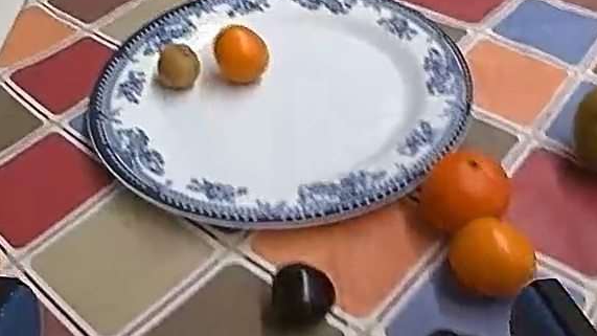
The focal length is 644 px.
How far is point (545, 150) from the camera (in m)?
0.322
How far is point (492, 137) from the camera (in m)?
0.334
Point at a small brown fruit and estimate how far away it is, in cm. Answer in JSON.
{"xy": [177, 66], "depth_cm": 36.9}
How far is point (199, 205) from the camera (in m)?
0.296
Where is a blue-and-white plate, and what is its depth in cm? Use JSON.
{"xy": [418, 132], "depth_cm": 32.9}
